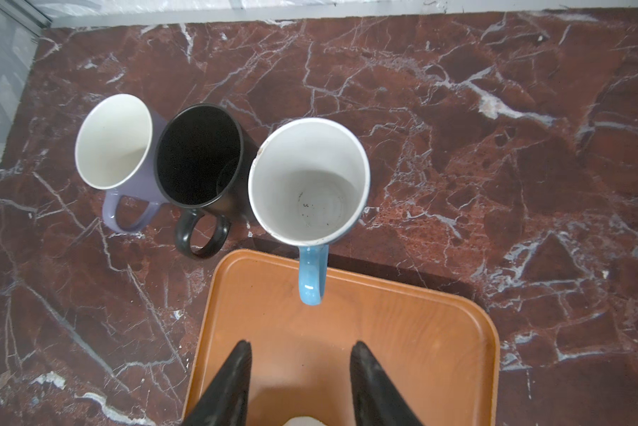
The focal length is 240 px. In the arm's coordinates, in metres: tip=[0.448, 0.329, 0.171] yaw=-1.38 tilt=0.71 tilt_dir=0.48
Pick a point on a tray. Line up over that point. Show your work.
Tray: pixel (430, 335)
Spot straight below the gripper: (331, 300)
Error right in the image ≈ 0.090 m
Error up in the image ≈ -0.026 m
Image right, in the arm's axes = (cos(yaw), sin(yaw)) = (cos(-1.38), sin(-1.38)) = (0.190, -0.982)
Image up, in the arm's axes = (-sin(yaw), cos(yaw)) = (0.982, 0.190)
Move = error right · image right + error up · image up = 0.090 · (0.190, -0.982) + (-0.026) · (0.982, 0.190) = (-0.008, -0.093) m
New position = tip + move = (0.448, 0.329) + (-0.008, -0.093) = (0.440, 0.236) m
Distance to move = √((-0.008)² + (-0.093)²) = 0.093 m
Lined up before the move (within 0.02 m)? 0.093 ≥ 0.02, so no
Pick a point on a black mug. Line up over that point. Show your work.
Black mug: pixel (205, 153)
Spot straight below the gripper: (331, 300)
Error right in the image ≈ -0.113 m
Error up in the image ≈ 0.136 m
Image right, in the arm's axes = (cos(yaw), sin(yaw)) = (cos(-1.38), sin(-1.38)) = (0.190, -0.982)
Image up, in the arm's axes = (-sin(yaw), cos(yaw)) = (0.982, 0.190)
Move = error right · image right + error up · image up = -0.113 · (0.190, -0.982) + 0.136 · (0.982, 0.190) = (0.112, 0.137) m
New position = tip + move = (0.448, 0.329) + (0.112, 0.137) = (0.560, 0.466) m
Distance to move = √(0.112² + 0.137²) = 0.177 m
Lined up before the move (within 0.02 m)? 0.177 ≥ 0.02, so no
